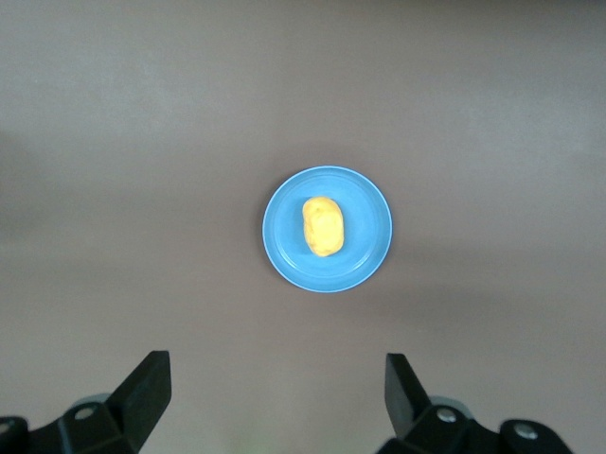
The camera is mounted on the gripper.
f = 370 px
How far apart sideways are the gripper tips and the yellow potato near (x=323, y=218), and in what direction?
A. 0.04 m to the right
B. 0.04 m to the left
A.
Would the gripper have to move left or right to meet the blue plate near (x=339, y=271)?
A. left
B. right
B.
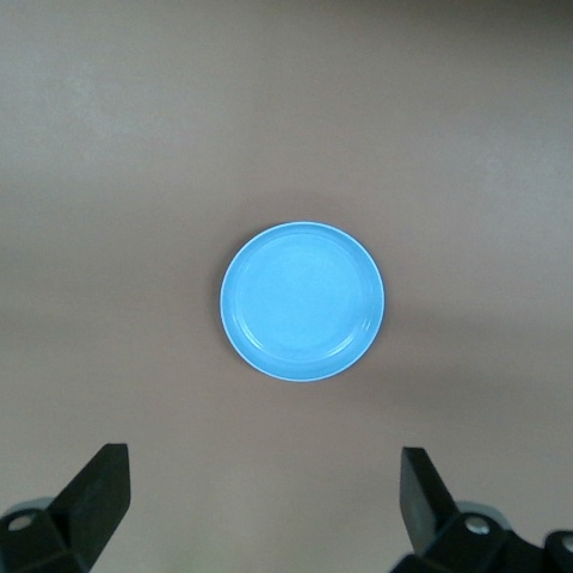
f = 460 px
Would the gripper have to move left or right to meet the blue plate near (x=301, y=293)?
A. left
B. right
B.
